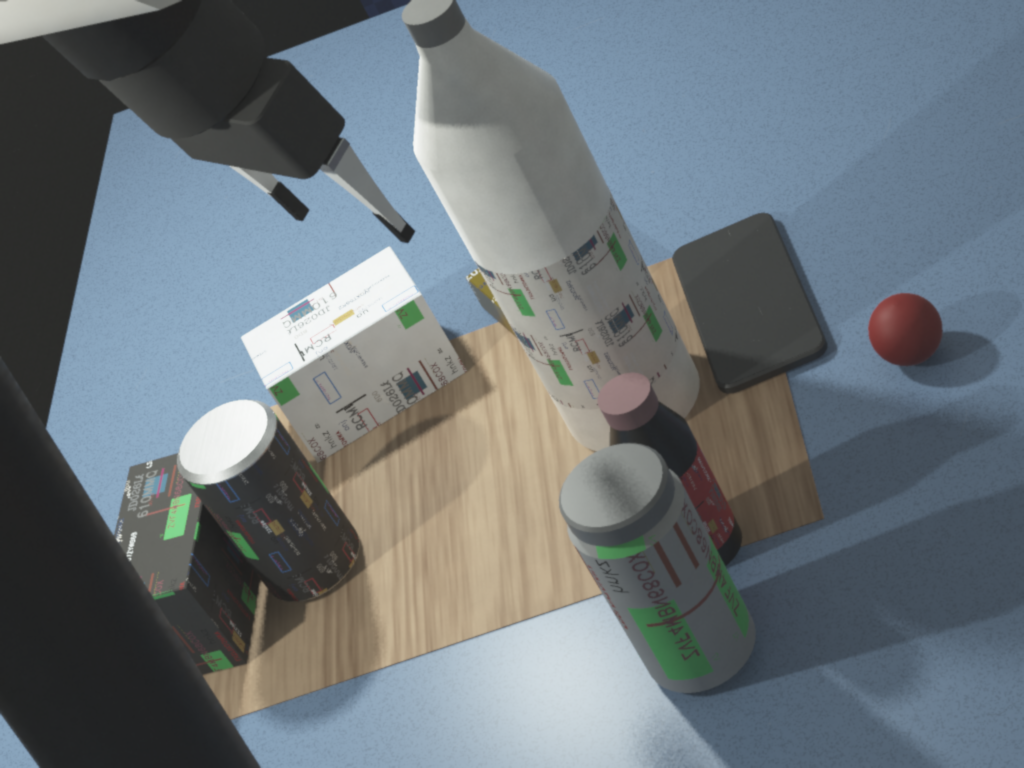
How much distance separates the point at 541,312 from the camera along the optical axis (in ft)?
3.851

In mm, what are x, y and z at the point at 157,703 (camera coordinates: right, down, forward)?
(-147, 132, 848)

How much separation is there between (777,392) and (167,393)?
47.9 centimetres

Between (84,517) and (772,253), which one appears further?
(772,253)

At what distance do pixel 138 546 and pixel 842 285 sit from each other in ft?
1.518

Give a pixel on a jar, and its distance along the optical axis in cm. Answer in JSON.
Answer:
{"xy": [657, 567], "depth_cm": 102.7}

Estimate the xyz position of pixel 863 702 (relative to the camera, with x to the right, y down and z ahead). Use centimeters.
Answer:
(18.1, 16.4, 105.3)

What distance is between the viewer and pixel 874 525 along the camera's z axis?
1.132 meters

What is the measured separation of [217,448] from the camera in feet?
3.964

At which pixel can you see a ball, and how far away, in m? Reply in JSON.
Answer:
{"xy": [905, 329], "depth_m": 1.176}

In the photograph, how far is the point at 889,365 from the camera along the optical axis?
1212 mm

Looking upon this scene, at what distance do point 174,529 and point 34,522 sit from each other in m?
0.455

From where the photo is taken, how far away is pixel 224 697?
4.069ft

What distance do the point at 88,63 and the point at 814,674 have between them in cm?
48.3

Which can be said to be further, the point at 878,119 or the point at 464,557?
the point at 878,119

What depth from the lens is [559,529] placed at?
1.226m

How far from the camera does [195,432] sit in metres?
1.228

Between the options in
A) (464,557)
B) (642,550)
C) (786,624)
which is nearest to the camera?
(642,550)

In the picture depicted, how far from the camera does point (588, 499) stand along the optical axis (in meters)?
1.028
